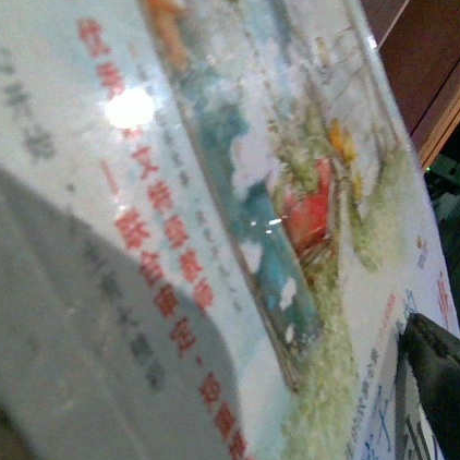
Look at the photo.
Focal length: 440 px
With the gripper as reference, the thin paperback at <192, 185> sits to the left.
The up/down move of the end effector in its own frame that lines it up with the thin paperback at <192, 185> is 1.8 inches up.
